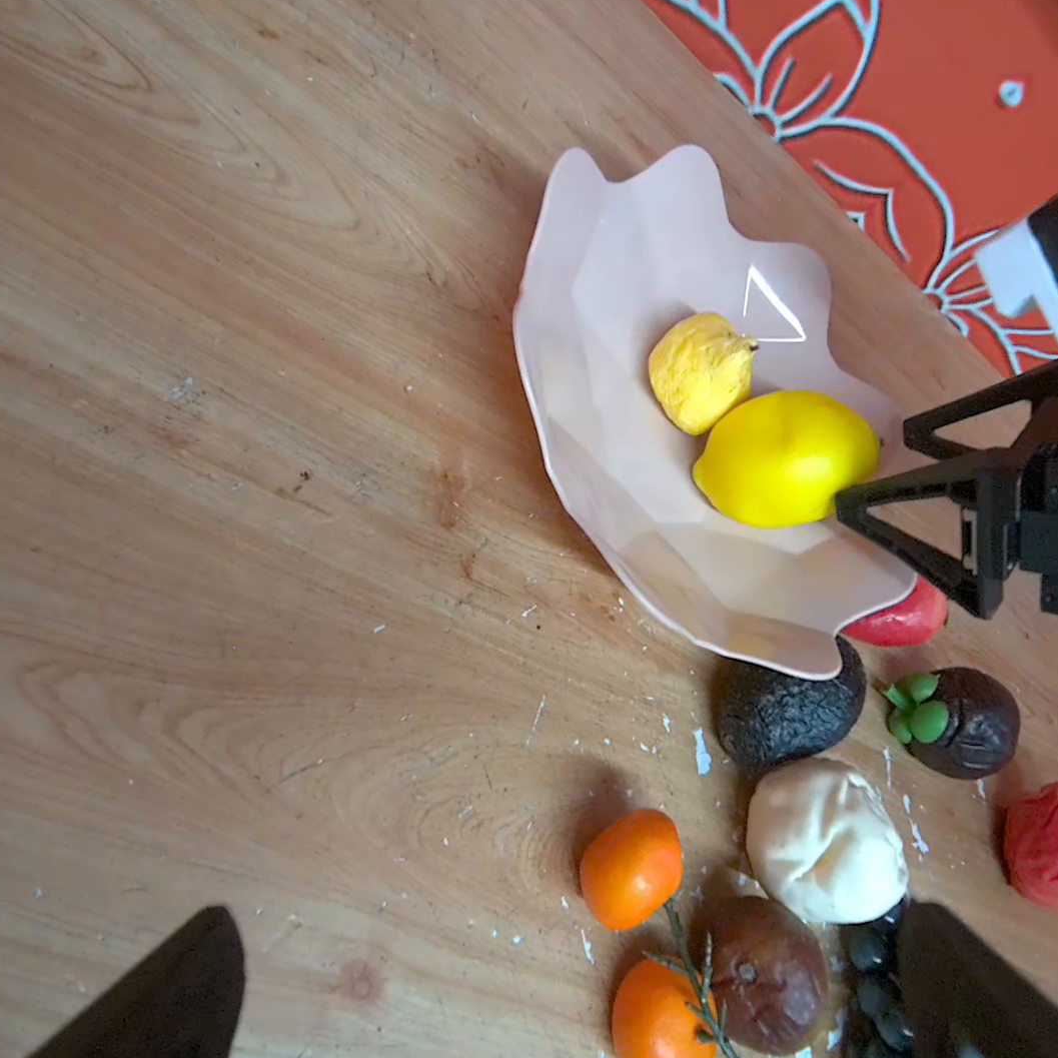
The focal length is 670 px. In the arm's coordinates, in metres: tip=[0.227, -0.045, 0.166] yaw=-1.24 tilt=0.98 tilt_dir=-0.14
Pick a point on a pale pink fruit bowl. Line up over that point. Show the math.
Pale pink fruit bowl: pixel (566, 320)
Going straight down, the gripper lands at: (296, 883)
Error right in the image ~ 0.086 m
Error up in the image ~ 0.225 m
Image right, in the arm's axes = (cos(yaw), sin(yaw)) = (cos(-1.24), sin(-1.24)) = (0.325, -0.946)
Image up, in the arm's axes = (-sin(yaw), cos(yaw)) = (0.946, 0.325)
Move = error right * image right + error up * image up = 0.086 * (0.325, -0.946) + 0.225 * (0.946, 0.325) = (0.241, -0.008) m
Target = tip + move = (0.227, -0.045) + (0.241, -0.008) = (0.468, -0.053) m
Length of the move = sqrt(0.241**2 + (-0.008)**2) = 0.241 m
Lined up already (within 0.02 m)? 0.241 >= 0.02, so no
